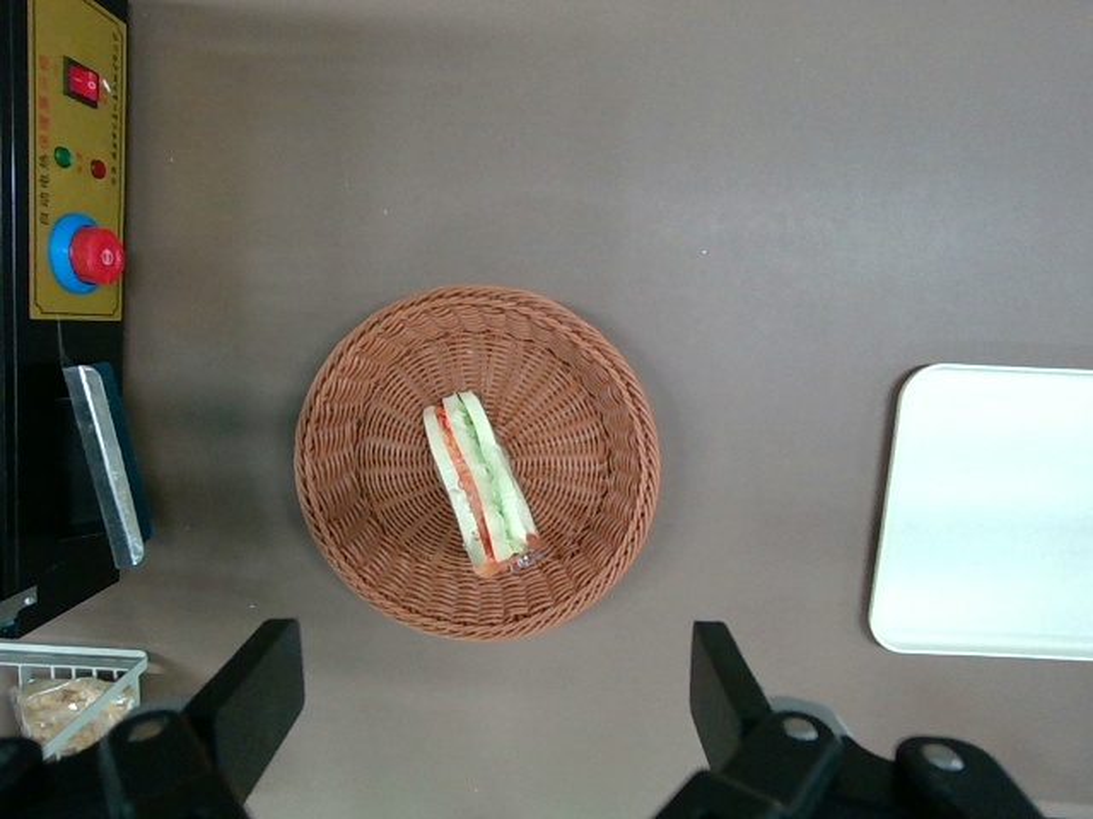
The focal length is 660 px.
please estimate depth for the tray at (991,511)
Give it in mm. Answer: 582 mm
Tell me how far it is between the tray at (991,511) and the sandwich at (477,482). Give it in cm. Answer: 45.4 cm
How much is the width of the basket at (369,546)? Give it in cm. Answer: 29.4 cm
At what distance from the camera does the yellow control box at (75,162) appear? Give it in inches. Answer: 18.7 in
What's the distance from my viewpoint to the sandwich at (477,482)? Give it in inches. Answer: 19.5 in
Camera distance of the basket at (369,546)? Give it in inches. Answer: 22.4 in
